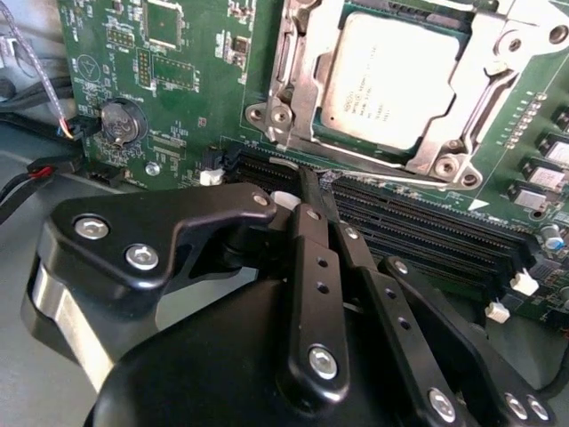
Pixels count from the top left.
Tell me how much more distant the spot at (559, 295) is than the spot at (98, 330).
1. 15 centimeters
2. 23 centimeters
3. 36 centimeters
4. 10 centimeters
4
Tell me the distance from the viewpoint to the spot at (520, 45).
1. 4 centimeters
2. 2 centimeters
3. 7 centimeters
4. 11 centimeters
4
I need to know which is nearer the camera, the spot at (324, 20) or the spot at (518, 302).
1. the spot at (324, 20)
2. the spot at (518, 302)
1
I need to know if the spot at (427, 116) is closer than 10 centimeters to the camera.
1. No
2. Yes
1
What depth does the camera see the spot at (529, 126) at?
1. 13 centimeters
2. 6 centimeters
1
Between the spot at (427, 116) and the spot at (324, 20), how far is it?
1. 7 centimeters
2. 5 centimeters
2
